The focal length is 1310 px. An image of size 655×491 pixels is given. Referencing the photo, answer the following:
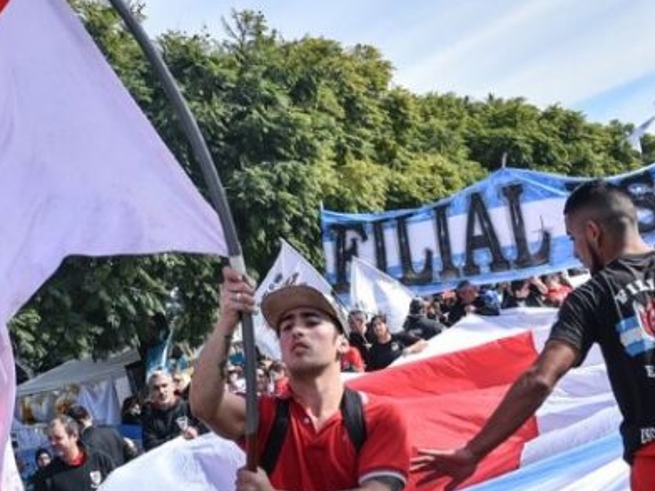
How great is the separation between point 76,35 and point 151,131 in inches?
15.6

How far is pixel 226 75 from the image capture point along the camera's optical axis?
113 ft

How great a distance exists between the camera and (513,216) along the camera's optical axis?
18.6m

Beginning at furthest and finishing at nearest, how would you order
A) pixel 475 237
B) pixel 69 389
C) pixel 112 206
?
1. pixel 69 389
2. pixel 475 237
3. pixel 112 206

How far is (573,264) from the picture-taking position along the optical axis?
1845cm

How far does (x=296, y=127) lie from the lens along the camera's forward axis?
3394 cm

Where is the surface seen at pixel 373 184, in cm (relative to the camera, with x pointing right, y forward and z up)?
(139, 4133, 192)

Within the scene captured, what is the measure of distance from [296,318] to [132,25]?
1.04 m

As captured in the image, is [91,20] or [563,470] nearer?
[563,470]

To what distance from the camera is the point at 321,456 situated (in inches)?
155

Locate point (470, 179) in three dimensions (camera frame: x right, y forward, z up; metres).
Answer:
(5.47, 51.79, 2.59)

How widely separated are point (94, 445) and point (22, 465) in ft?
34.2

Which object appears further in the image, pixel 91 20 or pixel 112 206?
pixel 91 20

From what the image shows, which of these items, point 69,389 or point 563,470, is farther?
point 69,389

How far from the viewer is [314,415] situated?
13.3 feet

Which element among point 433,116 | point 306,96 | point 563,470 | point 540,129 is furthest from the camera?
point 540,129

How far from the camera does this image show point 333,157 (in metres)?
40.4

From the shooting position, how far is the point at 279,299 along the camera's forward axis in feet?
13.4

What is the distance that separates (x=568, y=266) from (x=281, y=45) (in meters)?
24.0

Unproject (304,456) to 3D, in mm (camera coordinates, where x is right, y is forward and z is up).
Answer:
(-72, 3949, -626)

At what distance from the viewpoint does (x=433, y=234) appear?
1978 cm

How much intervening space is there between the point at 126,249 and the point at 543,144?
66.1 metres

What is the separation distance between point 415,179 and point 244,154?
45.0ft
